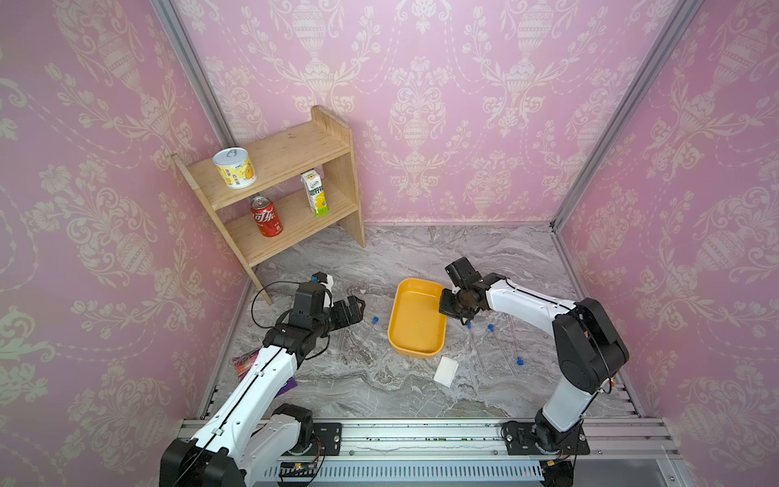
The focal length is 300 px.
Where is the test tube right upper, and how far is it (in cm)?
(491, 327), 95.2 cm
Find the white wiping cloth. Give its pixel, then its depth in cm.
(447, 369), 86.3 cm
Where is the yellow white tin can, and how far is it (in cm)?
(235, 165), 67.2 cm
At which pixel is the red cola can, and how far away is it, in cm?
(263, 209), 82.1 cm
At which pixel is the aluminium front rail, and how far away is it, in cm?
(361, 438), 76.8 cm
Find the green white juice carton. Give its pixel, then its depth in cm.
(312, 180), 86.7 cm
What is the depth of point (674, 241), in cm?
75.8
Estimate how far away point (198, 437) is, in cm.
41.5
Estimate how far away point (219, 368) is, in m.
0.922
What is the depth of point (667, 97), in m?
0.764
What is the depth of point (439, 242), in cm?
117.6
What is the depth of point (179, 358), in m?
0.772
